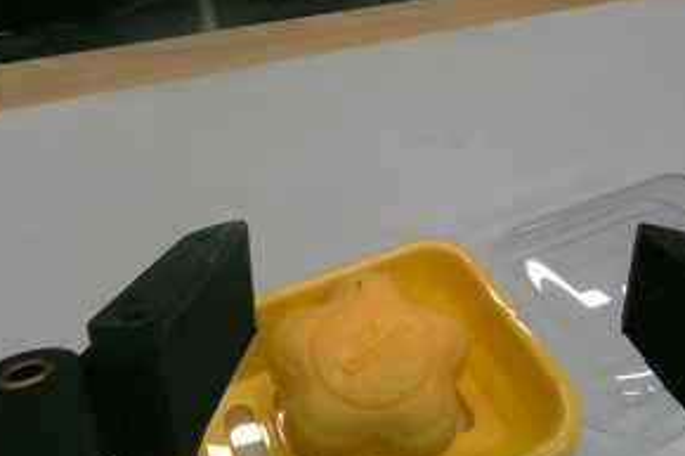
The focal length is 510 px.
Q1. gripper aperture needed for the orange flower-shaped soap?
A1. about 6.0cm

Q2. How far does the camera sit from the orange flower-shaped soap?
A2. about 15.3cm

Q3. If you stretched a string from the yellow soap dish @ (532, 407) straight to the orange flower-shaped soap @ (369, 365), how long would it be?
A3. about 6.0cm

